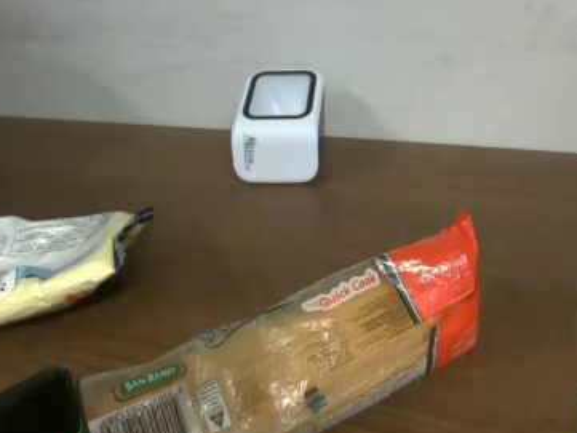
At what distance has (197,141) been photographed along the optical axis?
67.9 cm

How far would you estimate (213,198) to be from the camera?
0.539 metres

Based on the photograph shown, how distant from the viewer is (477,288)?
306 millimetres

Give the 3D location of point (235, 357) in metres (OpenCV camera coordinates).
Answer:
(-0.026, 0.070, 0.263)

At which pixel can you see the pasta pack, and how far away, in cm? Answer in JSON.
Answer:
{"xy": [301, 368], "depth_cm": 26.6}

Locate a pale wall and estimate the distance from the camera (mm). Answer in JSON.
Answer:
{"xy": [461, 16], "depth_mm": 537}

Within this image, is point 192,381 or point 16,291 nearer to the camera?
point 192,381

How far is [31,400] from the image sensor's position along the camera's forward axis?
84mm

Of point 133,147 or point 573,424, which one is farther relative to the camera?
point 133,147

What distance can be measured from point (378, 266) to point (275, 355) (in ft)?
0.272

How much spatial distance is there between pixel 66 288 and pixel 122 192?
0.704 ft

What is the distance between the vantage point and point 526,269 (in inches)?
15.50

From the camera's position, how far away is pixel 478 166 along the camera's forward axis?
551 mm

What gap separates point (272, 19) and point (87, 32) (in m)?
0.272

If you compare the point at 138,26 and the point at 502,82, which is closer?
the point at 502,82

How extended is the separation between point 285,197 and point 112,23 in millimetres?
365

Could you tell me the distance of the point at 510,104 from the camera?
1.852ft

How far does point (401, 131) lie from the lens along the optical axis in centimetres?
62.7

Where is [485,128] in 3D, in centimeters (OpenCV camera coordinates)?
(23.1, -10.3, 58.8)
